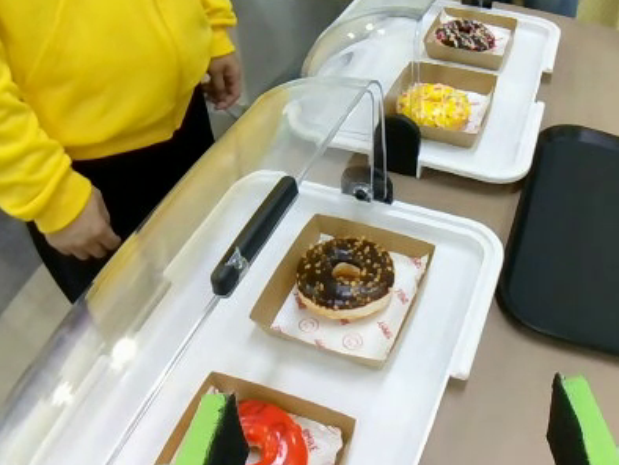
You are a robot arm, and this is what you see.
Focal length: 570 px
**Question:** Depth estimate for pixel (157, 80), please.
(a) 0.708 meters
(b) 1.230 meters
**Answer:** (a)

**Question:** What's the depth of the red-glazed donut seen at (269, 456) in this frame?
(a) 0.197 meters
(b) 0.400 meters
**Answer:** (b)

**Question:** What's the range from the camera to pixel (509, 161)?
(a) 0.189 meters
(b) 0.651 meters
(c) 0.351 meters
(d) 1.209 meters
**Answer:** (b)

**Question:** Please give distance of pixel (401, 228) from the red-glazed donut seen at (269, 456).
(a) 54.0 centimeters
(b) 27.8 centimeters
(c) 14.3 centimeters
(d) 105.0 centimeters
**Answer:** (b)

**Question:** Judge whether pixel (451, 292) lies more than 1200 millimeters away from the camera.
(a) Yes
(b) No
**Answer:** (b)

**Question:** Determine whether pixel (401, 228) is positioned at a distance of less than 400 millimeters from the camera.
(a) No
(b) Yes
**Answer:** (a)

